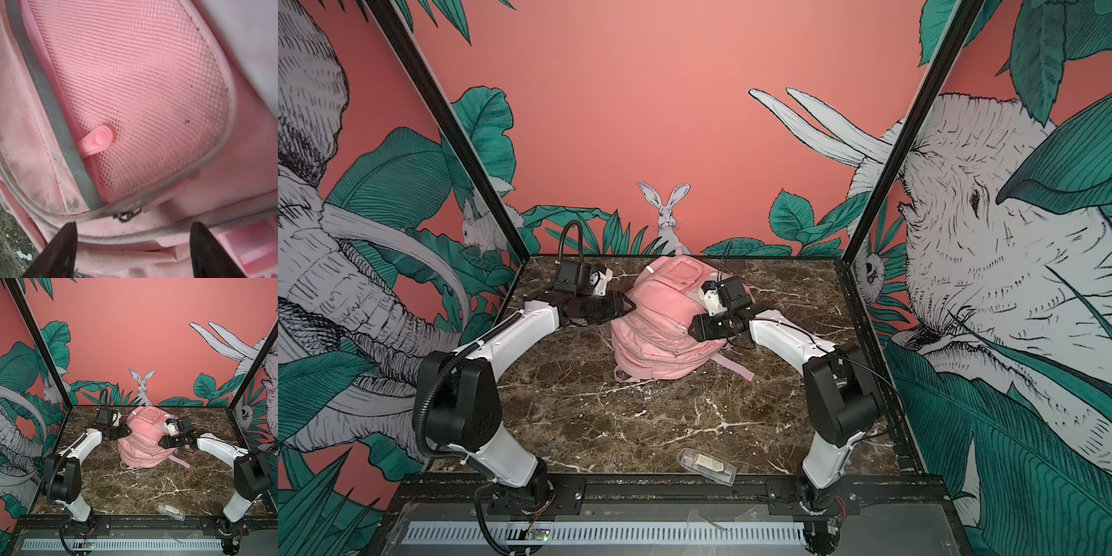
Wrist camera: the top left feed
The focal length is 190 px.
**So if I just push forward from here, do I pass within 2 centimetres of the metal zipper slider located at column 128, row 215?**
Yes.

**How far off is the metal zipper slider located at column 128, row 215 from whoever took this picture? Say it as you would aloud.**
Eleven centimetres.

